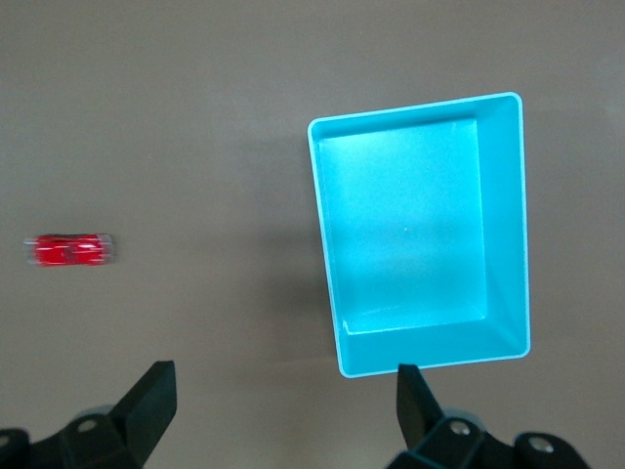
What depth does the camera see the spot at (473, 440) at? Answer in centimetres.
10.0 cm
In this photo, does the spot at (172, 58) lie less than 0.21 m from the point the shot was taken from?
no
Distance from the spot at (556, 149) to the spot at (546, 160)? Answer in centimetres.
2.0 cm
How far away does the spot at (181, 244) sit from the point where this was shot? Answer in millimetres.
547 mm
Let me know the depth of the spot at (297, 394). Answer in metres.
0.588 m
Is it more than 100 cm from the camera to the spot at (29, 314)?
no
